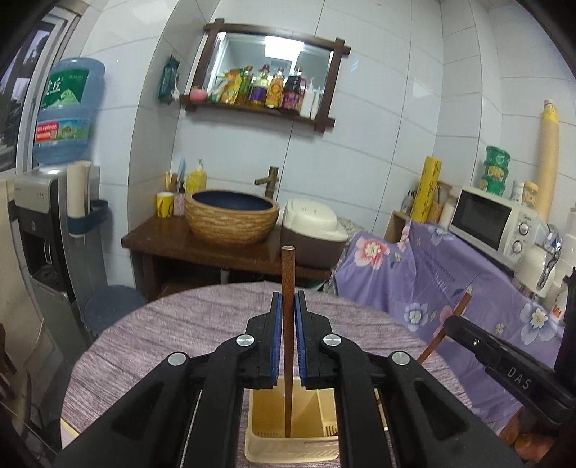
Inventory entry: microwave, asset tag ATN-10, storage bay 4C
What's the z-distance of the rice cooker seen at x=311, y=230 from the camera in m? Answer: 0.683 meters
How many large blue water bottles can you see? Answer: One
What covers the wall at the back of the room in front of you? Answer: White tiles
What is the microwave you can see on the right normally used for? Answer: Heating food
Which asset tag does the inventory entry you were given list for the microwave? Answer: ATN-10
Looking at this photo, what's the depth of the dark wooden counter seen at x=187, y=245 in m? Answer: 0.718 meters
So how far is the rice cooker seen at x=311, y=230 from the brown wooden chopstick seen at x=287, y=288 in m? Answer: 0.578 meters
